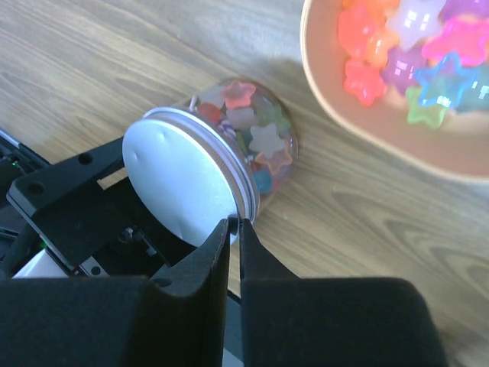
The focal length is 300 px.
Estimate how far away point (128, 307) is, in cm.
3.6
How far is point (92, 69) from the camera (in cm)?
24.8
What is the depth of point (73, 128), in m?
0.315
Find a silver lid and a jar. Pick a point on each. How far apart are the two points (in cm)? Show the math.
Silver lid: pixel (191, 179), depth ≈ 14.9 cm
Jar: pixel (208, 158), depth ≈ 13.5 cm
Difference across the image ≈ 1.3 cm
Depth difference = 14.9 − 13.5 = 1.4 cm
Straight-line distance = √(difference across the image² + depth difference²) = √(1.3² + 1.4²) = 1.9 cm
